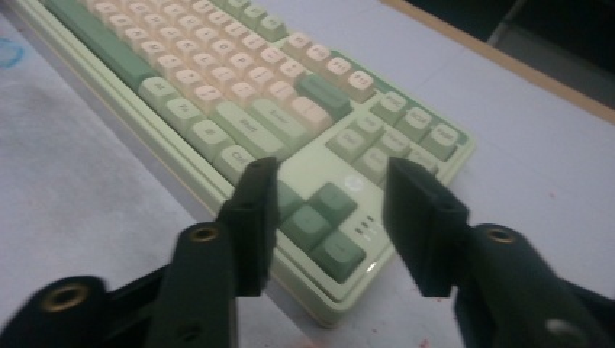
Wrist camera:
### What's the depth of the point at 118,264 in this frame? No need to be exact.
6 inches

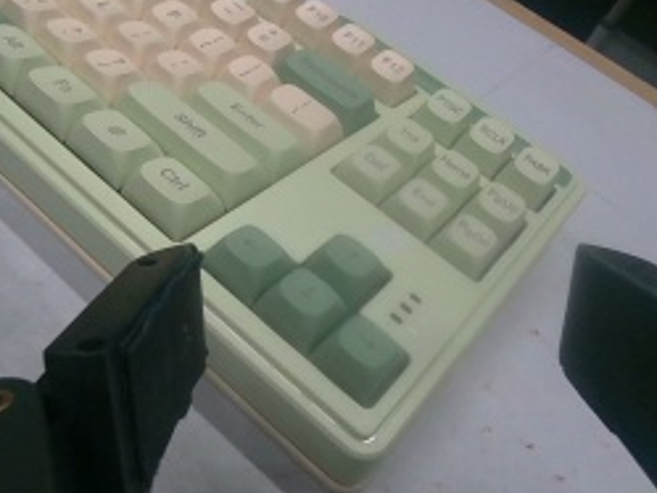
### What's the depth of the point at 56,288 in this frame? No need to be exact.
6 inches

